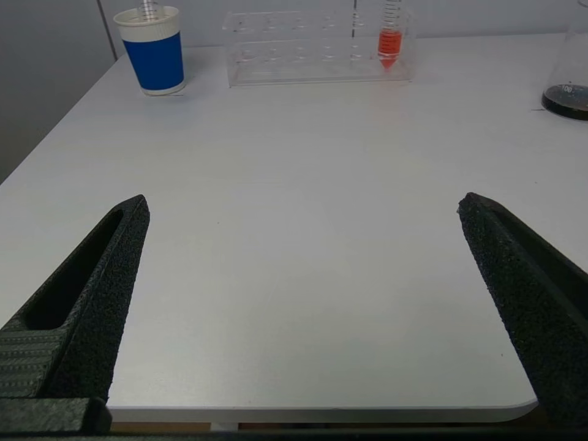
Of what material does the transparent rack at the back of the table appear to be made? Clear plastic
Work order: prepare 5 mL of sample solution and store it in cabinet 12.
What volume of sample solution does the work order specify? 5 mL
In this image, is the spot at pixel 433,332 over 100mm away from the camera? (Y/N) Y
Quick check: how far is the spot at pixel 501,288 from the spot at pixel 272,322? 172mm
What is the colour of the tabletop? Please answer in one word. White
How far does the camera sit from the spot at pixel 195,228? 321mm
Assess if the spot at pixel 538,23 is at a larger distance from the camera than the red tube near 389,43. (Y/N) Y
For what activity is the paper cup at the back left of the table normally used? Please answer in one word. Drinking
